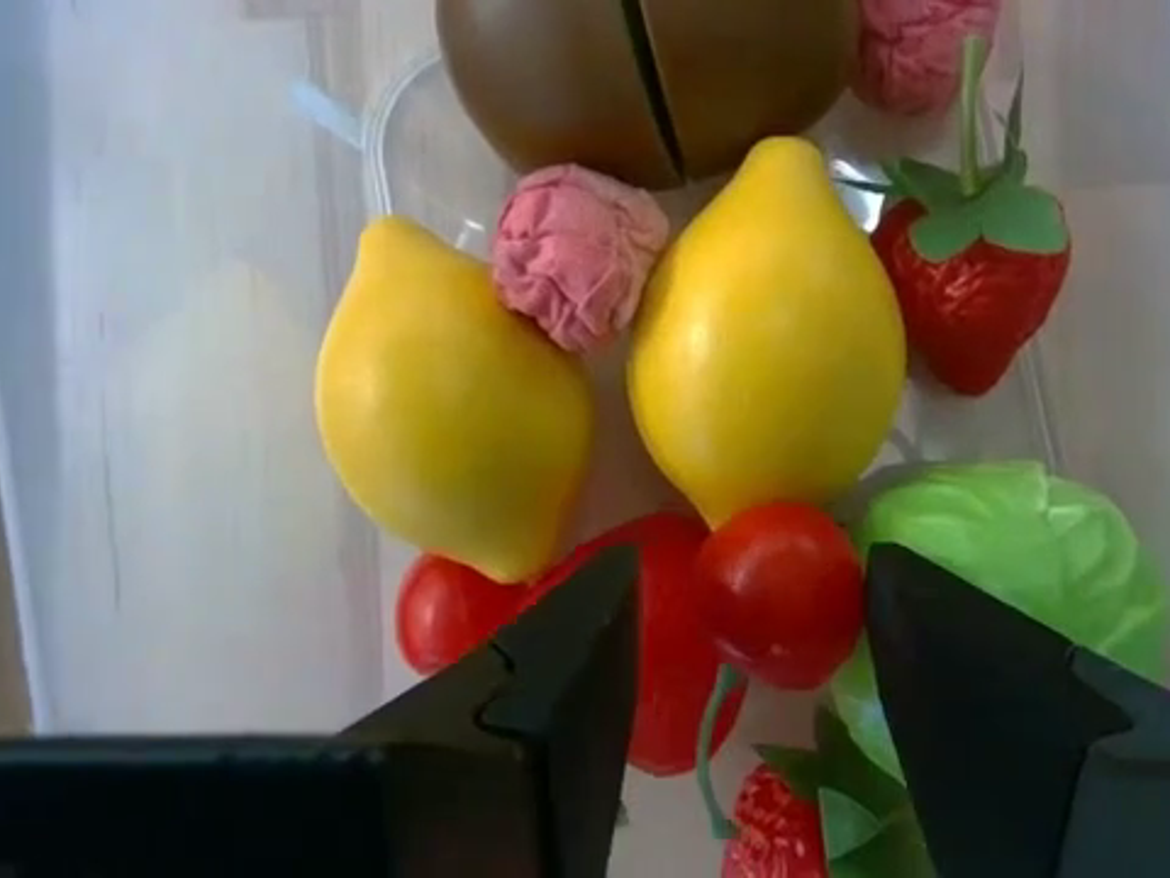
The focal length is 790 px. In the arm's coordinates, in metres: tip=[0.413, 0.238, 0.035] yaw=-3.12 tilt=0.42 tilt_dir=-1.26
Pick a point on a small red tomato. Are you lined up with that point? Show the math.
Small red tomato: at (778, 586)
Spot straight below the gripper: (771, 585)
Gap right in the picture: about 0.001 m
Gap up in the picture: about 0.001 m
Picture right, in the arm's axes = (cos(yaw), sin(yaw)) = (cos(-3.12), sin(-3.12)) = (-1.000, -0.022)
Picture up, in the arm's axes = (-sin(yaw), cos(yaw)) = (0.022, -1.000)
Move = gap right * picture right + gap up * picture up = 0.001 * (-1.000, -0.022) + 0.001 * (0.022, -1.000) = (-0.001, -0.001) m
New position = tip + move = (0.413, 0.238) + (-0.001, -0.001) = (0.412, 0.237) m
Distance to move = sqrt((-0.001)^2 + (-0.001)^2) = 0.001 m
Lined up (within 0.02 m)? 0.001 < 0.02, so yes
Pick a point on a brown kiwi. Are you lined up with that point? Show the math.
Brown kiwi: at (647, 76)
Spot straight below the gripper: (771, 585)
Gap right in the picture: about -0.016 m
Gap up in the picture: about 0.071 m
Picture right, in the arm's axes = (cos(yaw), sin(yaw)) = (cos(-3.12), sin(-3.12)) = (-1.000, -0.022)
Picture up, in the arm's axes = (-sin(yaw), cos(yaw)) = (0.022, -1.000)
Move = gap right * picture right + gap up * picture up = -0.016 * (-1.000, -0.022) + 0.071 * (0.022, -1.000) = (0.018, -0.071) m
New position = tip + move = (0.413, 0.238) + (0.018, -0.071) = (0.431, 0.167) m
Distance to move = sqrt(0.018^2 + (-0.071)^2) = 0.073 m
Lined up (within 0.02 m)? 0.073 >= 0.02, so no
